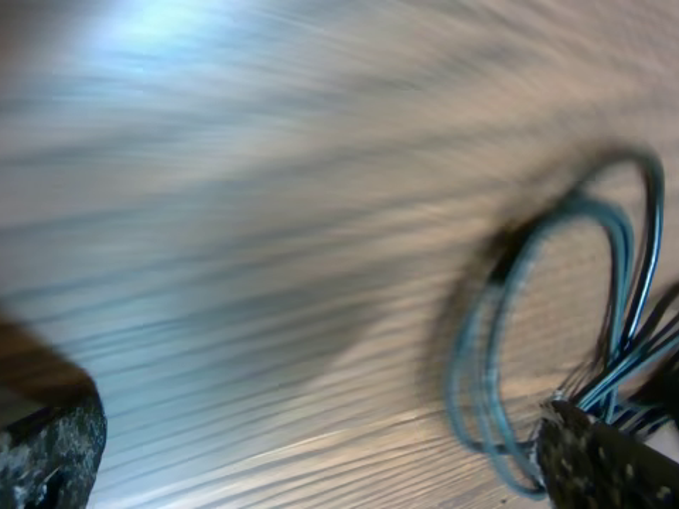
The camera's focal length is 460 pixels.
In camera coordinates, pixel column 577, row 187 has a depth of 16 centimeters.
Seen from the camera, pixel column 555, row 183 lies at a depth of 15 centimeters.
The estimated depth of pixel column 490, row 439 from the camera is 21 centimeters.
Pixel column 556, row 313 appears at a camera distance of 19 centimeters.
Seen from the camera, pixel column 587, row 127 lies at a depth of 14 centimeters.
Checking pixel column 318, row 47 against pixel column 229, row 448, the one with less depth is pixel column 318, row 47.
